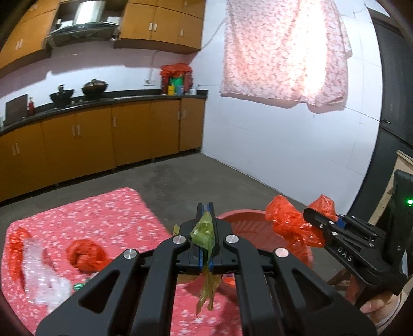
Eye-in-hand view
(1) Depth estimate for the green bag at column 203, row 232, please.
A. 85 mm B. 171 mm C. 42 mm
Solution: A
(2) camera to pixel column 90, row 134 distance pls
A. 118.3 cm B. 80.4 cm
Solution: A
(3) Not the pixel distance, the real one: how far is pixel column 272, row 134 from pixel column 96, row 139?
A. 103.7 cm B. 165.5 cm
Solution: B
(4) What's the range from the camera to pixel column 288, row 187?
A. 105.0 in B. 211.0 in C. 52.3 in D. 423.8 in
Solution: C
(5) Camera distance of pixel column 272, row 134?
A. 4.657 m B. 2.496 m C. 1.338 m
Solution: C
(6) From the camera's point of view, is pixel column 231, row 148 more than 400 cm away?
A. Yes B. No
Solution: B
